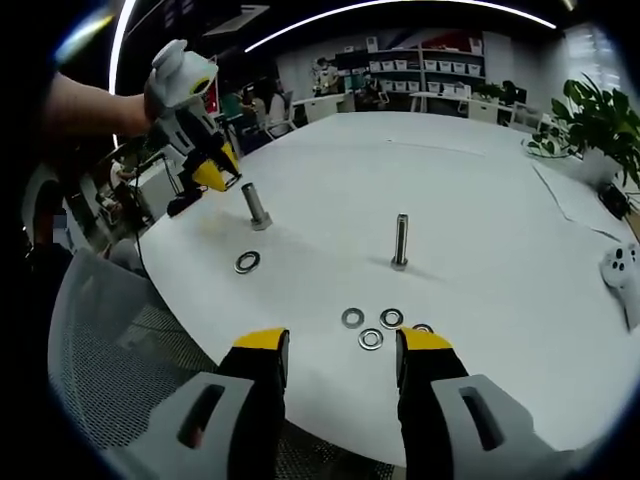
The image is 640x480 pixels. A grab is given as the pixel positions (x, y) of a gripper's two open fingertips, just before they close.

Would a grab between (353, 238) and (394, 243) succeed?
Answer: No

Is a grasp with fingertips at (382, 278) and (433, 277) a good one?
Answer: No

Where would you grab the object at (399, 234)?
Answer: [[379, 243], [422, 242]]

